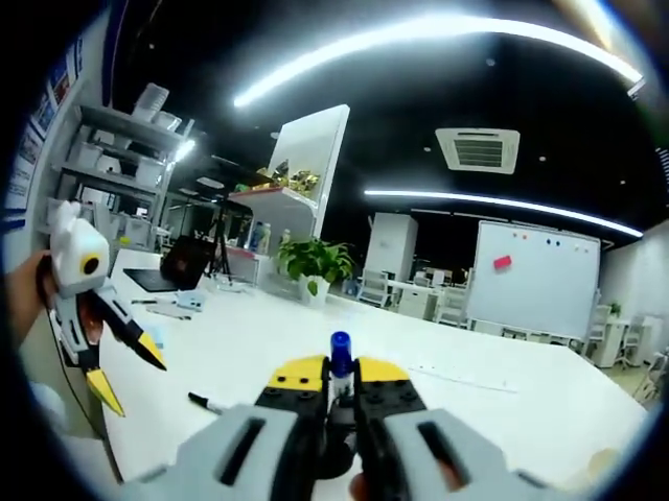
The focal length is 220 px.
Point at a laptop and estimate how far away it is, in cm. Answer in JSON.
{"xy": [184, 263], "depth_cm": 73.0}
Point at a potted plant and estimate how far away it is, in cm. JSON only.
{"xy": [315, 263], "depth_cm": 92.7}
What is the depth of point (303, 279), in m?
0.979
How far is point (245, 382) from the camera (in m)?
0.285
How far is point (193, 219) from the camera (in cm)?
567.5
